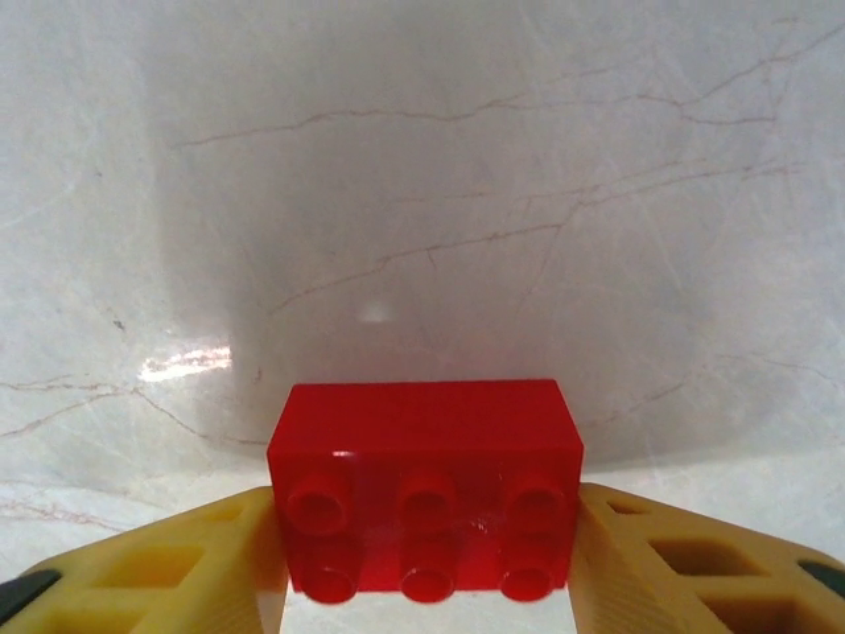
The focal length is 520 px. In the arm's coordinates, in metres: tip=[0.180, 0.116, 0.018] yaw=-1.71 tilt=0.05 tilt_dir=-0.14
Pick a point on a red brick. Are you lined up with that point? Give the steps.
Red brick: pixel (425, 495)
Spot straight below the gripper: (424, 514)
Gap right in the image ≈ 0.000 m
Gap up in the image ≈ 0.013 m
Image right, in the arm's axes = (cos(yaw), sin(yaw)) = (cos(-1.71), sin(-1.71)) = (-0.139, -0.990)
Image up, in the arm's axes = (-sin(yaw), cos(yaw)) = (0.990, -0.139)
Move = gap right · image right + gap up · image up = 0.000 · (-0.139, -0.990) + 0.013 · (0.990, -0.139) = (0.013, -0.002) m
New position = tip + move = (0.180, 0.116) + (0.013, -0.002) = (0.193, 0.114) m
Distance to move = √(0.013² + (-0.002)²) = 0.013 m
Lined up (within 0.02 m)? 0.013 < 0.02, so yes
